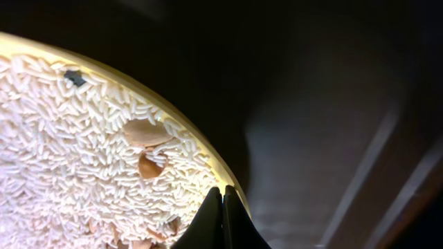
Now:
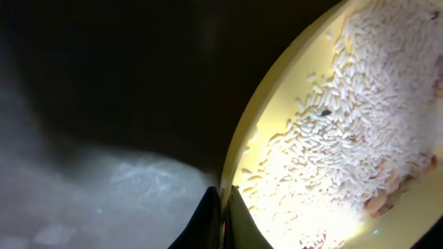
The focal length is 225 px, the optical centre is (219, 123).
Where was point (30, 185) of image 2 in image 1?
out of view
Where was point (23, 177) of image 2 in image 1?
out of view
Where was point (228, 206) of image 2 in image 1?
on the gripper
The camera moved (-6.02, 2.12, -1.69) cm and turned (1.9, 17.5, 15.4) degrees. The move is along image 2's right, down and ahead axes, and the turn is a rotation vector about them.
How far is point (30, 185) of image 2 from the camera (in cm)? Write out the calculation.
Same point in image 1: out of view, so can't triangulate
Depth ~ 8.2 cm
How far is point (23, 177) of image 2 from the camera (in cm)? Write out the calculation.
Same point in image 1: out of view, so can't triangulate
Depth ~ 8.1 cm
